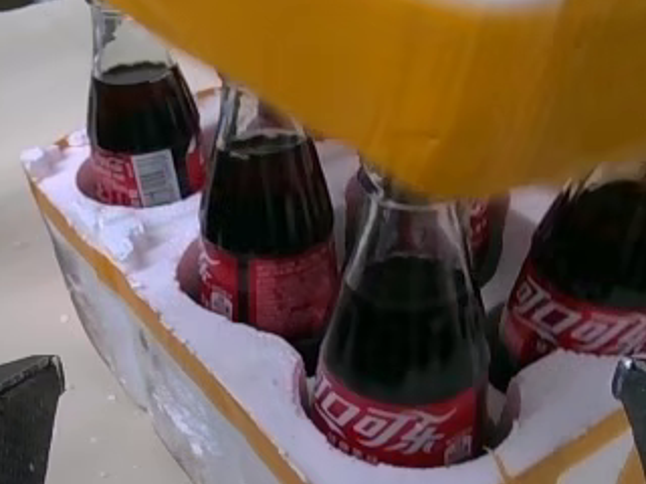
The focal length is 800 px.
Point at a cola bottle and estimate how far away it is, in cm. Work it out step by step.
Location: (398, 398)
Endpoints: (335, 311), (485, 341)
Size in the image = sqrt((485 - 335)^2 + (341 - 311)^2) = 153 px
True size: about 4.1 cm
Distance = focal length * true size / size in the image = 800 * 4.1 / 153 = 21.4 cm
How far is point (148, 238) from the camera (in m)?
0.31
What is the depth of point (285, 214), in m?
0.26
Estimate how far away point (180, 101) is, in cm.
33.2
